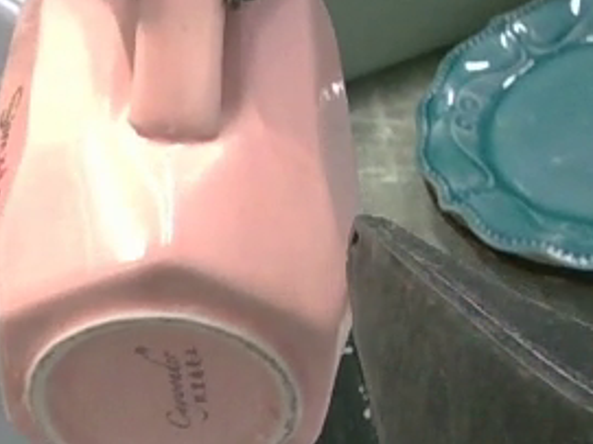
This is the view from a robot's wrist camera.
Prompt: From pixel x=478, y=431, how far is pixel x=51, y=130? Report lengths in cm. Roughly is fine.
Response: 10

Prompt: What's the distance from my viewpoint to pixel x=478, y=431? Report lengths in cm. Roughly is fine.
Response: 10

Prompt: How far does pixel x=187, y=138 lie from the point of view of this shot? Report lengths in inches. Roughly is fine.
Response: 6

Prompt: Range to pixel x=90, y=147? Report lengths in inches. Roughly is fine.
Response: 6

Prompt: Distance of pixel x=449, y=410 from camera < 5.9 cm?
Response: no

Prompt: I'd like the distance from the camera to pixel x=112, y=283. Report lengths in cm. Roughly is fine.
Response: 15

